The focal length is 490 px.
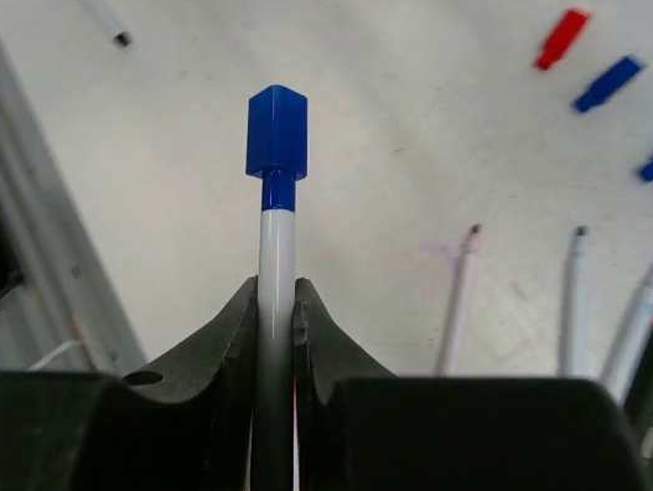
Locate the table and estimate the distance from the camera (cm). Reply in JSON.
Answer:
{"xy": [276, 6], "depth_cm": 32.8}

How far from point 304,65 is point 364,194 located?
3.87 inches

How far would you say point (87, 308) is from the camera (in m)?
0.344

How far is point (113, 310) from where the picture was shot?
0.332 metres

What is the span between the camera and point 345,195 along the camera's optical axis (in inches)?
11.55

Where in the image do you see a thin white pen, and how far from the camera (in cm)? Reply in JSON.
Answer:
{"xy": [276, 257], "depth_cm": 11.8}

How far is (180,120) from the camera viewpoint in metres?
0.332

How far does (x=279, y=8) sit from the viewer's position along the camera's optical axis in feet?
1.075

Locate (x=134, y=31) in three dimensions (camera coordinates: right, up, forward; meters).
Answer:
(-0.146, 0.163, 0.356)

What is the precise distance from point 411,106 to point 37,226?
29.5 cm

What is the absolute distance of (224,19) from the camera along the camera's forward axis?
337mm

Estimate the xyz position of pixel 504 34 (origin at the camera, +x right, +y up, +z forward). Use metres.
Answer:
(0.105, 0.124, 0.286)

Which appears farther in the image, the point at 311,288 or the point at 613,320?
the point at 613,320

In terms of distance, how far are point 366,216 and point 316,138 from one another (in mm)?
60

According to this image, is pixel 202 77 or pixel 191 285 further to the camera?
pixel 202 77

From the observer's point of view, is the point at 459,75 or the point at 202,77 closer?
the point at 459,75

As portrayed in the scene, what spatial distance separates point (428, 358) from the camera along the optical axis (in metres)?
0.266

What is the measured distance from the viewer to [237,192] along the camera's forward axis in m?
0.311

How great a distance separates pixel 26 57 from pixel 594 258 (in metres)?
0.435
